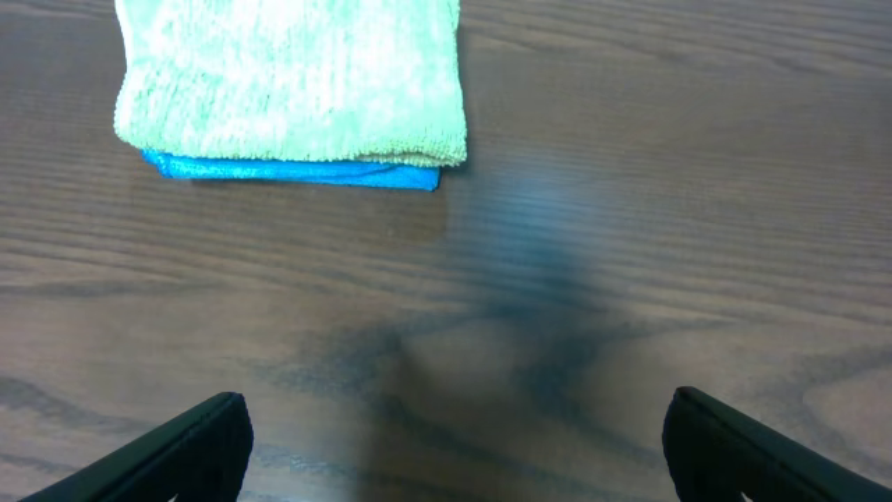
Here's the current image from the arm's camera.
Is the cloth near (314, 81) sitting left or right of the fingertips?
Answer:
Left.
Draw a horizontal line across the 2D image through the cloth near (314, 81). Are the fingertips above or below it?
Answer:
Below.
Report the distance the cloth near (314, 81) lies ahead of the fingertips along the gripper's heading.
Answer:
About 168 mm.
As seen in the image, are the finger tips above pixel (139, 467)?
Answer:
Yes.
